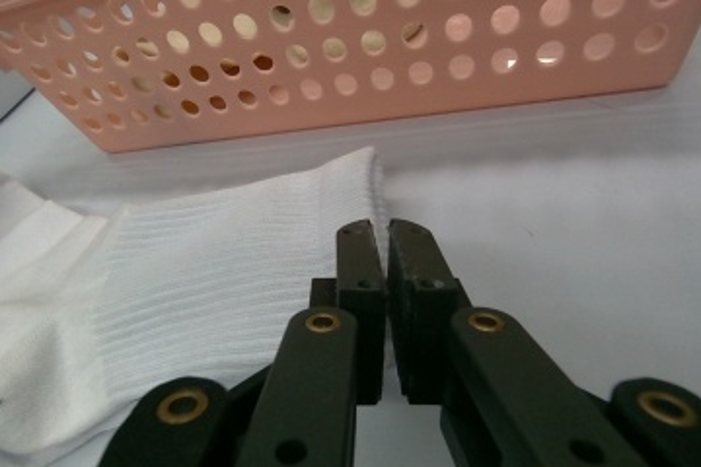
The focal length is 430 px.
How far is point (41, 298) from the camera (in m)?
0.17
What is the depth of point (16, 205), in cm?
20.4
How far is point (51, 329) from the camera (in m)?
0.15
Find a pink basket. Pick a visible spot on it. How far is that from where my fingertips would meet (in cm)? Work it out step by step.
Where the fingertips would meet: at (378, 258), depth ~ 11.2 cm
Pink basket: at (164, 72), depth ~ 17.9 cm
Forward = object depth - fingertip depth = 17.9 - 11.2 = 6.7 cm
Right of the fingertips ~ -8.6 cm
Down from the fingertips ~ -7.5 cm
Total distance = sqrt(forward**2 + right**2 + down**2) = sqrt(6.7**2 + (-8.6)**2 + (-7.5)**2) = 13.2 cm
